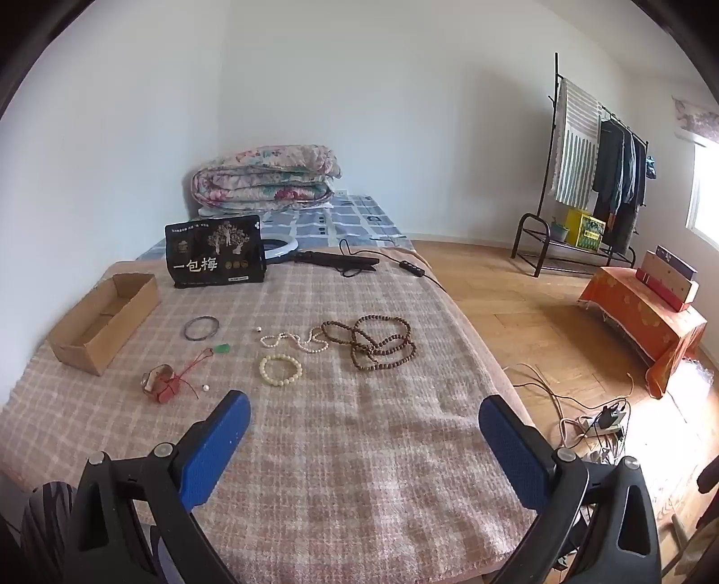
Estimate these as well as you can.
Relative to the camera, the surface at (422, 127) sits at a depth of 1499 millimetres.
Looking through the camera, the surface at (341, 409) is about 326 millimetres away.
Straight-line distance, the surface at (497, 405) to the surface at (361, 101): 1858 millimetres.
Relative to the camera, the surface at (359, 347) sits at a depth of 422 millimetres.
The surface at (543, 255) and the surface at (422, 127) are 1158 millimetres apart.
The scene depth at the surface at (361, 101) is 1364 millimetres.
